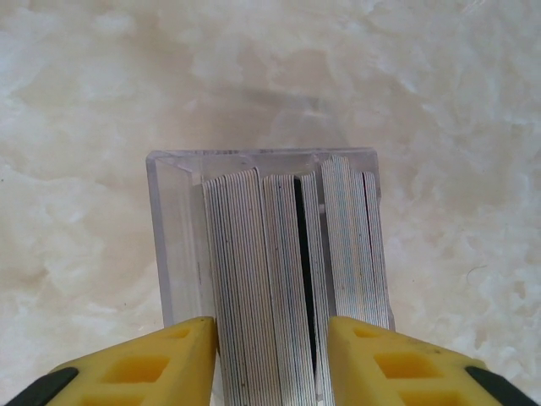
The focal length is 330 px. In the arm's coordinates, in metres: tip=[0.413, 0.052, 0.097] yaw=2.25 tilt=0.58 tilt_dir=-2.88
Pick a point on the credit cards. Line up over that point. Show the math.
Credit cards: at (254, 254)
Spot straight below the gripper: (261, 320)
Gap right in the image: about -0.002 m
Gap up in the image: about 0.021 m
Image right, in the arm's axes = (cos(yaw), sin(yaw)) = (cos(2.25), sin(2.25)) = (-0.628, 0.778)
Image up, in the arm's axes = (-sin(yaw), cos(yaw)) = (-0.778, -0.628)
Move = gap right * image right + gap up * image up = -0.002 * (-0.628, 0.778) + 0.021 * (-0.778, -0.628) = (-0.015, -0.015) m
New position = tip + move = (0.413, 0.052) + (-0.015, -0.015) = (0.398, 0.037) m
Distance to move = sqrt((-0.015)^2 + (-0.015)^2) = 0.021 m
Lined up already (within 0.02 m)? 0.021 >= 0.02, so no
